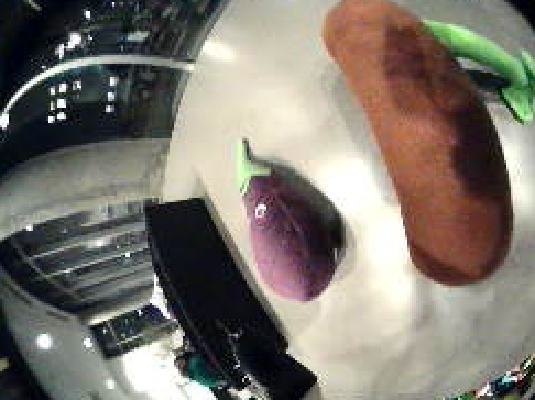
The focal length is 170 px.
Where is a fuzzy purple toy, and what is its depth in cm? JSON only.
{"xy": [293, 229], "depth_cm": 14.0}
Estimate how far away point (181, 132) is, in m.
0.41
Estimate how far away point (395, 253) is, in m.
0.14
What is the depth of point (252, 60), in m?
0.21
